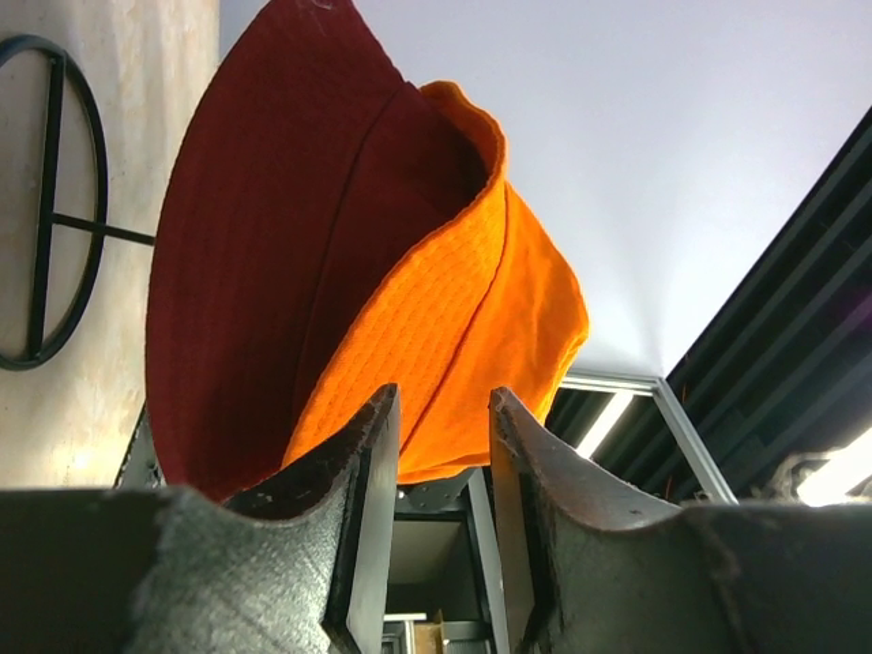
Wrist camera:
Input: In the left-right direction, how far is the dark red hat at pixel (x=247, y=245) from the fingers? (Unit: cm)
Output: 6.8 cm to the left.
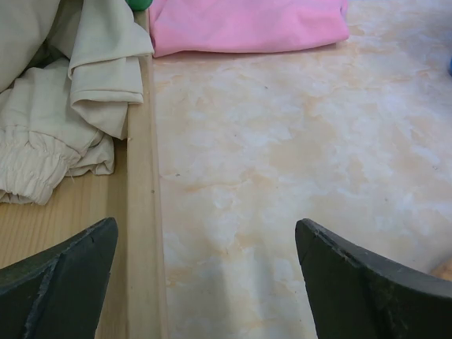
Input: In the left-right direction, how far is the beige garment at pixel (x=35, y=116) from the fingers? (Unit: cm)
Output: 11.7 cm to the left.
